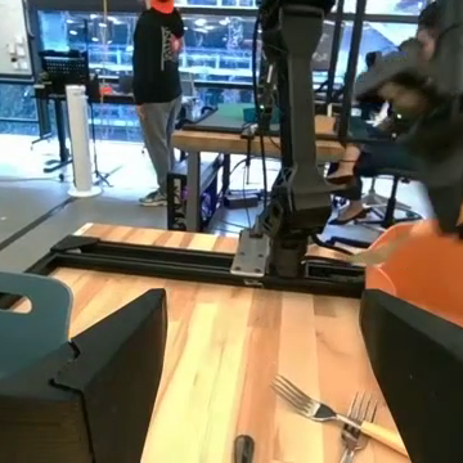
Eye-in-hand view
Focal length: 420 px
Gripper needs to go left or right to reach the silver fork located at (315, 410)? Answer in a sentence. The lateral correction needed for the silver fork located at (315, 410) is to the right.
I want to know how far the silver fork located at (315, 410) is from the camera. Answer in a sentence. The silver fork located at (315, 410) is at a depth of 397 mm.
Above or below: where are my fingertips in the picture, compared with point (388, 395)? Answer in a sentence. The fingertips appear above point (388, 395) in the picture.
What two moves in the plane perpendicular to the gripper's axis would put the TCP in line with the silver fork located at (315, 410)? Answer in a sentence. The sideways and vertical offset from the gripper's axis to the silver fork located at (315, 410) is 74 mm to the right and 238 mm down.
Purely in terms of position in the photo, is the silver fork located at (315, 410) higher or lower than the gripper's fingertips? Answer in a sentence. In the photo, the silver fork located at (315, 410) appears lower than the gripper's fingertips.
